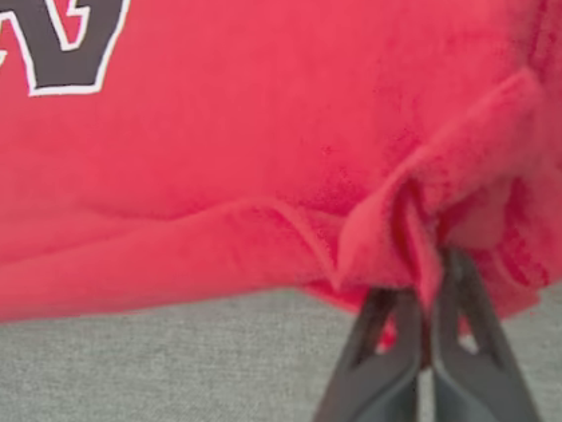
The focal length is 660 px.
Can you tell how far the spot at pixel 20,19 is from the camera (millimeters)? The estimated depth of the spot at pixel 20,19 from the camera is 237 millimeters.
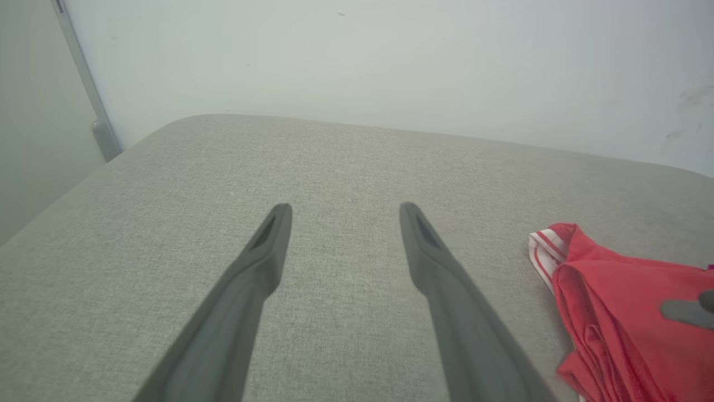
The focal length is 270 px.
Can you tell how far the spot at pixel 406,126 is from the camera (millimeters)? The estimated depth of the spot at pixel 406,126 from the camera is 669 millimeters.
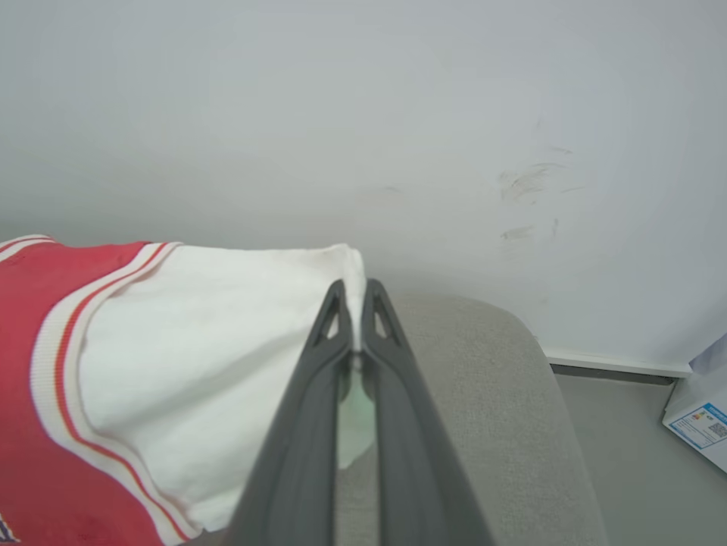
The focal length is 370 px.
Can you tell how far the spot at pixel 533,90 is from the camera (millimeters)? The estimated depth of the spot at pixel 533,90 from the camera is 440 millimeters.
